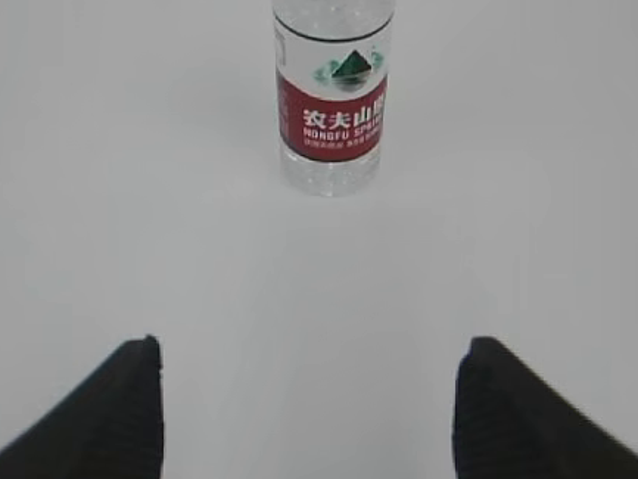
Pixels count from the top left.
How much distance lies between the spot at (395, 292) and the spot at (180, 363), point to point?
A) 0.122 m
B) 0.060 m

A)

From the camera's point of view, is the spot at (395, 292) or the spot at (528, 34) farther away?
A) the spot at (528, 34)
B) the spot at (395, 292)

A)

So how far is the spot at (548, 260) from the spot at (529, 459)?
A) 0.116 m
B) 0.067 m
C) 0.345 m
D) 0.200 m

C)

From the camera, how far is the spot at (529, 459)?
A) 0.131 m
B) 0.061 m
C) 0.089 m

C)

